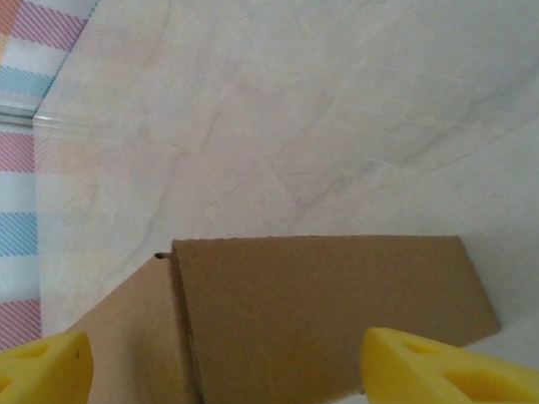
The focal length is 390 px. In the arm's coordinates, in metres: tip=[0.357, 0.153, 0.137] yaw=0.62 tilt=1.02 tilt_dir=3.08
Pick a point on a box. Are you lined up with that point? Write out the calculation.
Box: at (230, 336)
Where the gripper would land, going straight down: (225, 350)
Gap right in the image ≈ 0.006 m
Gap up in the image ≈ 0.005 m
Image right, in the arm's axes = (cos(yaw), sin(yaw)) = (cos(0.62), sin(0.62)) = (0.814, 0.581)
Image up, in the arm's axes = (-sin(yaw), cos(yaw)) = (-0.581, 0.814)
Move = gap right * image right + gap up * image up = 0.006 * (0.814, 0.581) + 0.005 * (-0.581, 0.814) = (0.002, 0.008) m
New position = tip + move = (0.357, 0.153) + (0.002, 0.008) = (0.359, 0.161) m
Distance to move = sqrt(0.002^2 + 0.008^2) = 0.008 m
Lined up (within 0.02 m)? 0.008 < 0.02, so yes
